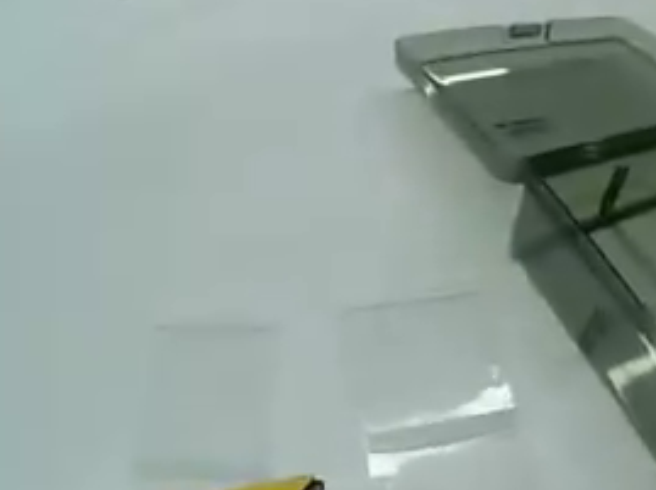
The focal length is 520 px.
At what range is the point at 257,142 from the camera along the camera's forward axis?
0.253 meters

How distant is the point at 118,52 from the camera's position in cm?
33.6

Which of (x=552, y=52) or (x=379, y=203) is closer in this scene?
(x=379, y=203)

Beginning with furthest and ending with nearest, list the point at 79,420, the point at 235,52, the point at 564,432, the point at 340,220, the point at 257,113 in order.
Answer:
the point at 235,52 → the point at 257,113 → the point at 340,220 → the point at 79,420 → the point at 564,432

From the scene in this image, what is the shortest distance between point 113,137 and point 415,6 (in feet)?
0.735

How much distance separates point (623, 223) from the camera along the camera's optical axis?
7.80 inches

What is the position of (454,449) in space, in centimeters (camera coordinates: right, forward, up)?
(3.7, 15.0, -6.5)

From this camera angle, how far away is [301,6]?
35.2cm

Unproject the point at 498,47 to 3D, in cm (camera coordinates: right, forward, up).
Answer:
(8.6, 25.2, 10.8)

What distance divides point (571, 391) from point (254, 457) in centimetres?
10.9

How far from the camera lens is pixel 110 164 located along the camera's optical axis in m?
0.255

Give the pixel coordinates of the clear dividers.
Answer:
(427, 381)

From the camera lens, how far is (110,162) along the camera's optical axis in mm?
257

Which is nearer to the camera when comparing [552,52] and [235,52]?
[552,52]

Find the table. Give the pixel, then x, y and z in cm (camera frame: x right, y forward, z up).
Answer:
(76,162), at (-14.4, 26.2, 4.4)

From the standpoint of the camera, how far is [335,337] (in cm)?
18.1

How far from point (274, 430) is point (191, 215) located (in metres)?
0.105

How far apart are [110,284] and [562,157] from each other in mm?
189

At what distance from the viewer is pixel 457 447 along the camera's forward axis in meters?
0.151
